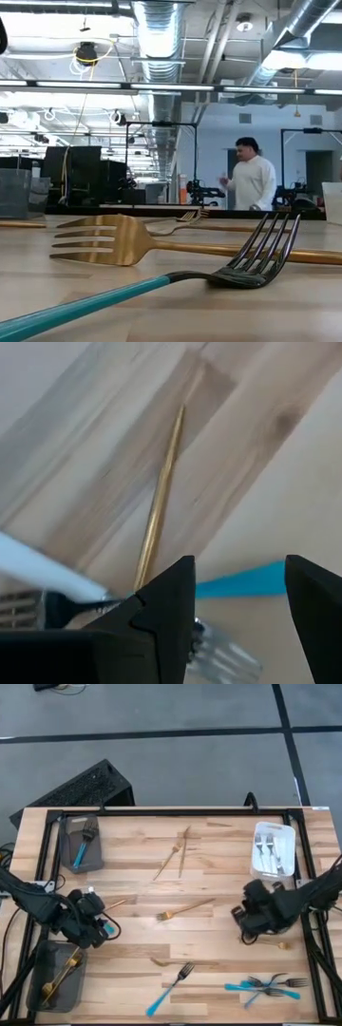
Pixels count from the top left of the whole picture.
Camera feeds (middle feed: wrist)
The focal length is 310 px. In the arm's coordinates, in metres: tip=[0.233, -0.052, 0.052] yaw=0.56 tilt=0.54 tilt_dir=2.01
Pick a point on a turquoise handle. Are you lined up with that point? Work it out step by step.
Turquoise handle: pixel (238, 580)
Where the gripper would land: (223, 571)
Error right in the image ≈ 0.008 m
Error up in the image ≈ -0.005 m
Image right, in the arm's axes = (cos(yaw), sin(yaw)) = (cos(0.56), sin(0.56)) = (0.847, 0.531)
Image up, in the arm's axes = (-sin(yaw), cos(yaw)) = (-0.531, 0.847)
Move = error right · image right + error up · image up = 0.008 · (0.847, 0.531) + (-0.005) · (-0.531, 0.847) = (0.009, 0.000) m
New position = tip + move = (0.233, -0.052) + (0.009, 0.000) = (0.242, -0.052) m
Distance to move = √(0.009² + 0.000²) = 0.009 m
Lined up (within 0.02 m)? 0.009 < 0.02, so yes
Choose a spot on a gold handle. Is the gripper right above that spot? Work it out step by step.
Gold handle: pixel (160, 495)
Where the gripper would land: (223, 571)
Error right in the image ≈ -0.034 m
Error up in the image ≈ 0.043 m
Image right, in the arm's axes = (cos(yaw), sin(yaw)) = (cos(0.56), sin(0.56)) = (0.847, 0.531)
Image up, in the arm's axes = (-sin(yaw), cos(yaw)) = (-0.531, 0.847)
Move = error right · image right + error up · image up = -0.034 · (0.847, 0.531) + 0.043 · (-0.531, 0.847) = (-0.052, 0.018) m
New position = tip + move = (0.233, -0.052) + (-0.052, 0.018) = (0.181, -0.034) m
Distance to move = √((-0.052)² + 0.018²) = 0.055 m
Lined up (within 0.02 m)? 0.055 ≥ 0.02, so no
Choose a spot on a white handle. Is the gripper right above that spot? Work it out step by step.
White handle: pixel (25, 562)
Where the gripper would land: (223, 571)
Error right in the image ≈ -0.106 m
Error up in the image ≈ 0.004 m
Image right, in the arm's axes = (cos(yaw), sin(yaw)) = (cos(0.56), sin(0.56)) = (0.847, 0.531)
Image up, in the arm's axes = (-sin(yaw), cos(yaw)) = (-0.531, 0.847)
Move = error right · image right + error up · image up = -0.106 · (0.847, 0.531) + 0.004 · (-0.531, 0.847) = (-0.092, -0.053) m
New position = tip + move = (0.233, -0.052) + (-0.092, -0.053) = (0.141, -0.105) m
Distance to move = √((-0.092)² + (-0.053)²) = 0.106 m
Lined up (within 0.02 m)? 0.106 ≥ 0.02, so no
